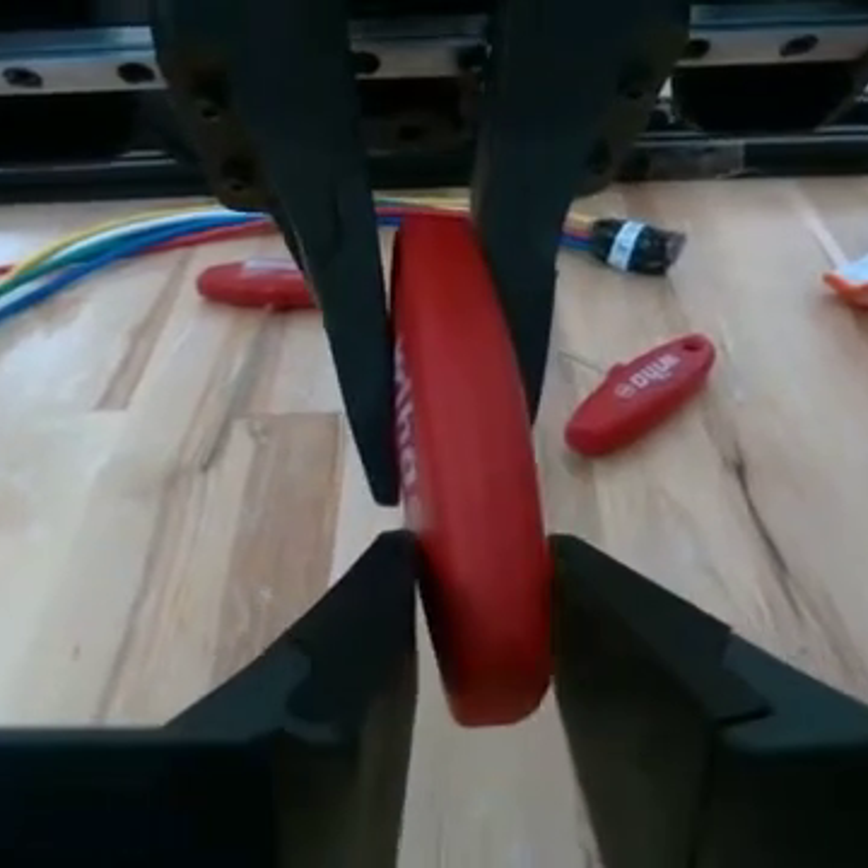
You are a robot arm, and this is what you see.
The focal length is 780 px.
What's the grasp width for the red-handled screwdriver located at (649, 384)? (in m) approx. 0.026 m
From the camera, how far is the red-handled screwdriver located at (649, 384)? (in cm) approx. 28.5 cm
